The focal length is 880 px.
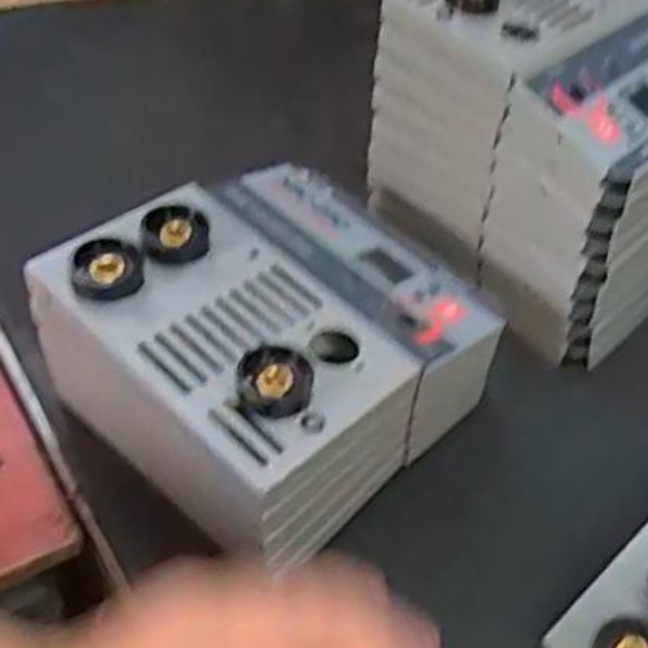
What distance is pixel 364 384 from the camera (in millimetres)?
368

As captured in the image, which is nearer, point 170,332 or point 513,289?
point 170,332

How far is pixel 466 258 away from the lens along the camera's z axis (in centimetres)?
52.6

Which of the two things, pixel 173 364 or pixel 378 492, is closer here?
pixel 173 364

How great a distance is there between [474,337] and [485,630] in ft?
0.423

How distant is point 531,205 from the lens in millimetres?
463

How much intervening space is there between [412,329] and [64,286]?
6.05 inches

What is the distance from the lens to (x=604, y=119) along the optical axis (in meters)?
0.431

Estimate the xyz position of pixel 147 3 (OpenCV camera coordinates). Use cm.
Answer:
(-15.5, -28.3, 78.2)

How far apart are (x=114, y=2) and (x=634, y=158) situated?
53.4 cm

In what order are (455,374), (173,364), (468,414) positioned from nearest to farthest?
(173,364)
(455,374)
(468,414)

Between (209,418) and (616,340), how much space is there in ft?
0.898

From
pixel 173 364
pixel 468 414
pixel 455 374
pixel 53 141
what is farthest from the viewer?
pixel 53 141

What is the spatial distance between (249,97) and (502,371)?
393 millimetres

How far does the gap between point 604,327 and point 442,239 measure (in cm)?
11.0

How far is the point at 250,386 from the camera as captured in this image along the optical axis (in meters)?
0.358

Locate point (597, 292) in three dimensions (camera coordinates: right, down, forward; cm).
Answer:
(14.9, -1.7, 47.1)

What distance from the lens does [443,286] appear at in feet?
1.429

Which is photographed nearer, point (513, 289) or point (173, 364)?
point (173, 364)

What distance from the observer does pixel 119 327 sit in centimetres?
38.2

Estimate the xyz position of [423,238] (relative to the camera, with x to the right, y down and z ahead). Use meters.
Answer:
(0.062, -0.053, 0.545)

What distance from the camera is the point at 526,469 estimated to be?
0.462 metres

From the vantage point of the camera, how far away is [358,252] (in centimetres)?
44.4
